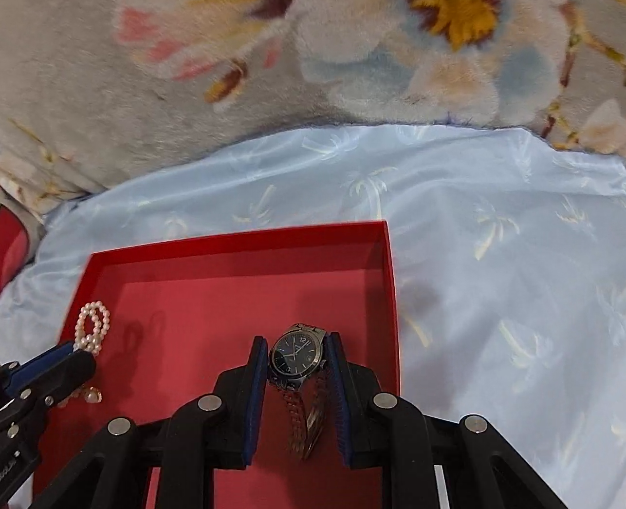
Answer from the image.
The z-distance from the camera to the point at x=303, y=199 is 22.5 cm.
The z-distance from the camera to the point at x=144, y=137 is 27.9 cm.
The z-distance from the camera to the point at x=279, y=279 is 20.7 cm.
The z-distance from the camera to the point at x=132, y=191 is 30.6 cm.
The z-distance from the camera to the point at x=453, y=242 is 18.3 cm.
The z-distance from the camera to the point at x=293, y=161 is 26.2 cm.
